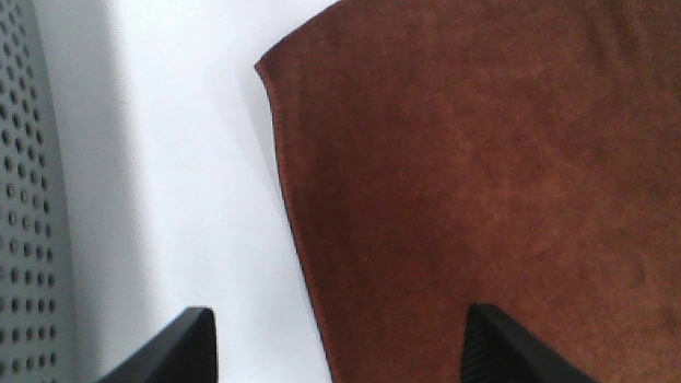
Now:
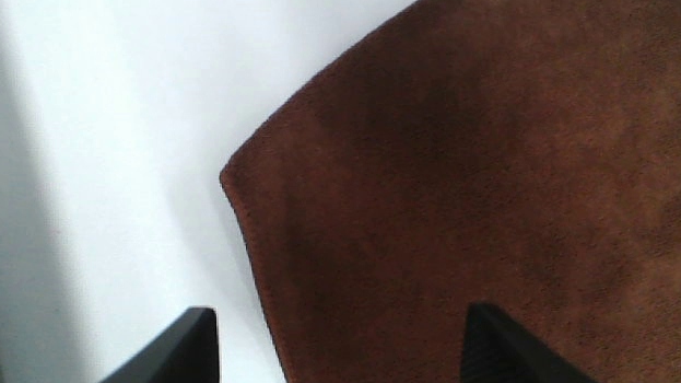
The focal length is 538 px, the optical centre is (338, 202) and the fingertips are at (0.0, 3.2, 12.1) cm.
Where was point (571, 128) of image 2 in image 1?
[505, 66]
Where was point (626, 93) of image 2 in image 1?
[543, 46]
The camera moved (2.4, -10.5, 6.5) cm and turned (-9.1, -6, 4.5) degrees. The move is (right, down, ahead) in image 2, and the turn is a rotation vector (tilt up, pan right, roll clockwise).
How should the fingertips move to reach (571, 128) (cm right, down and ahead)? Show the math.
In image 1: (505, 66)
Lens distortion: small
Without the rotation = (505, 66) rotated by (9.1, 6, -4.5) degrees = (565, -54)
Shift in y = -54 − 128 = -182 px
Pixels from centre = -54 − 202 = -256 px
Depth = (focal length × move down − pixels from centre × move ahead) / shift = (538 × (-10.5) − (-256) × 6.5) / (-182) = (-5649 − (-1664)) / (-182) = -3985 / (-182) = 21.9 cm
Right of the camera = (x − centre x) × depth / focal length = (571 − 338) × 21.9 / 538 = 9.5 cm
Down from the camera = (y − centre y) × depth / focal length = (128 − 202) × 21.9 / 538 = -3.0 cm
Offset = (right, down, depth) − fingertips = (9.5, -3.0, 21.9) − (0.0, 3.2, 12.1) = (9.5, -6.2, 9.8) cm
If I closed now, would that point be between the fingertips? no
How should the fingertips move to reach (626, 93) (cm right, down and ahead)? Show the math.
In image 1: (543, 46)
Lens distortion: small
Without the rotation = (543, 46) rotated by (9.1, 6, -4.5) degrees = (609, -83)
Shift in y = -83 − 93 = -176 px
Pixels from centre = -83 − 202 = -285 px
Depth = (focal length × move down − pixels from centre × move ahead) / shift = (538 × (-10.5) − (-285) × 6.5) / (-176) = (-5649 − (-1852.5)) / (-176) = -3796.5 / (-176) = 21.6 cm
Right of the camera ≈ 11.4 cm
Down from the camera ≈ -4.3 cm
Offset = (right, down, depth) − fingertips = (11.4, -4.3, 21.6) − (0.0, 3.2, 12.1) = (11.4, -7.5, 9.5) cm
If I closed now, would that point be between the fingertips? no
